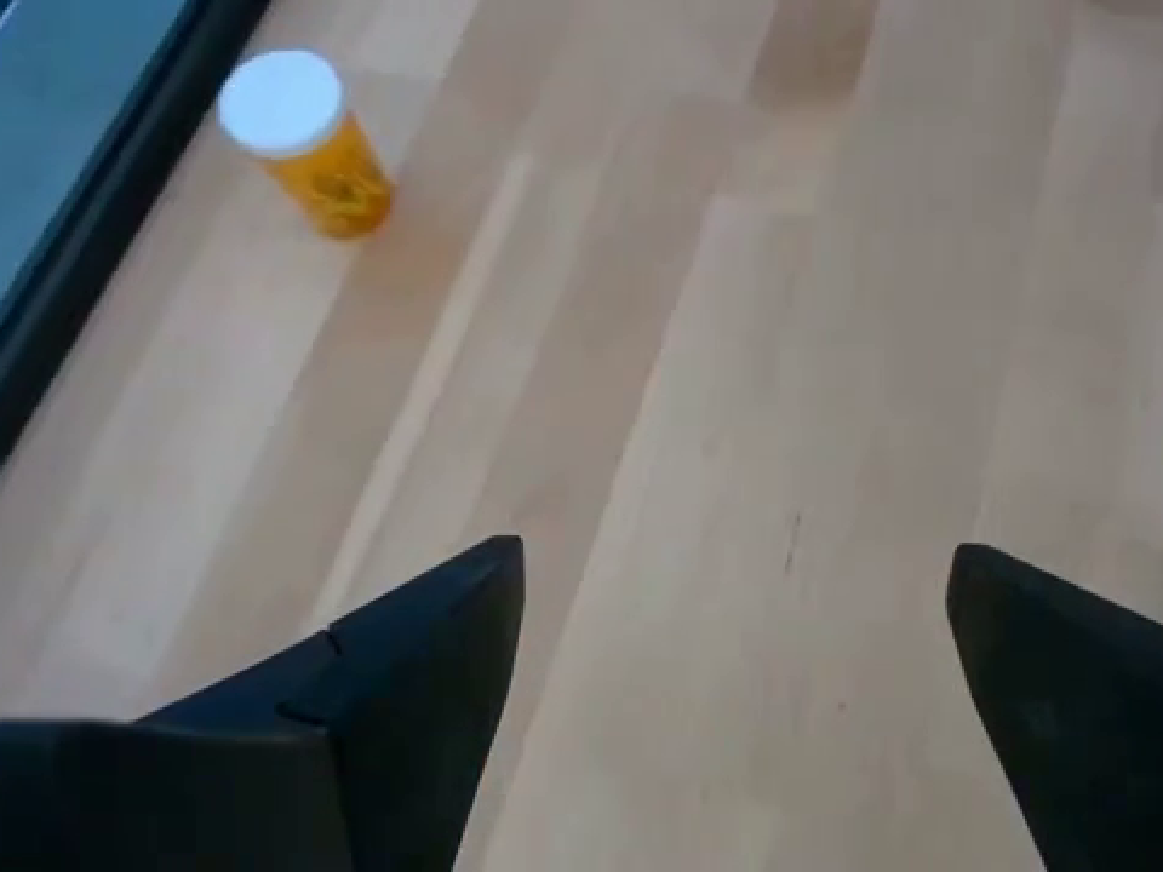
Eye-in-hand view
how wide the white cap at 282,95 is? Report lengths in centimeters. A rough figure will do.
I'd put it at 5 cm.

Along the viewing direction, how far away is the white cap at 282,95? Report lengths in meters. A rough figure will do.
Its depth is about 0.29 m.

